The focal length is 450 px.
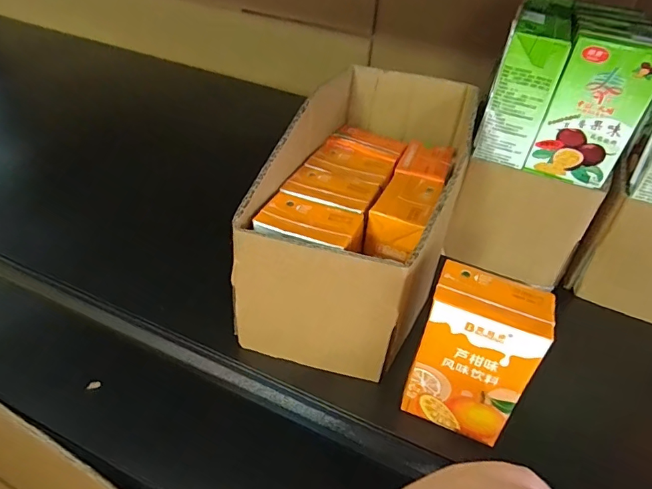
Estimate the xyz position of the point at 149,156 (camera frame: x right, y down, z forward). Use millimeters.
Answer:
(-337, -168, 865)

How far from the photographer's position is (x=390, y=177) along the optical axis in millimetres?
345

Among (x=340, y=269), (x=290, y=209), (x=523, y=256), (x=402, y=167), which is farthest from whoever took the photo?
(x=523, y=256)

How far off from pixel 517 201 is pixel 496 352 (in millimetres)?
183

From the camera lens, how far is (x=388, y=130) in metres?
0.423

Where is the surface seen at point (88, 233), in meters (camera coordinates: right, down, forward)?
(-0.436, -0.021, 0.840)

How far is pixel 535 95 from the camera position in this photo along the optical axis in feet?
1.078

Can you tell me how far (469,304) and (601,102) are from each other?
21.0cm

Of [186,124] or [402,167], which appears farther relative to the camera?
[186,124]

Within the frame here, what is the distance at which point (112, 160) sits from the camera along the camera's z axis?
846mm

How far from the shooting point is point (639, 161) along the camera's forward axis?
1.130 feet

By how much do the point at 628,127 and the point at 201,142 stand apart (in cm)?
77.2

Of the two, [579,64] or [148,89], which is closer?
[579,64]

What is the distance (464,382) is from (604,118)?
0.232 m

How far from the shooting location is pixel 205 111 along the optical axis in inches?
35.23

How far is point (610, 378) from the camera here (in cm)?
52.5

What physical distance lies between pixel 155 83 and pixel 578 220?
2.404 ft

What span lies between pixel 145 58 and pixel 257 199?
24.02 inches

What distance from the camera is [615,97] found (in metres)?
0.323

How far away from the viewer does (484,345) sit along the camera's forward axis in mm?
245

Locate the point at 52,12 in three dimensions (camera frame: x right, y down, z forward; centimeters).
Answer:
(-72.9, -61.9, 120.6)

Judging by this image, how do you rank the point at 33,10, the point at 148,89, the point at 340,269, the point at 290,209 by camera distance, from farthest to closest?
the point at 33,10 → the point at 148,89 → the point at 290,209 → the point at 340,269
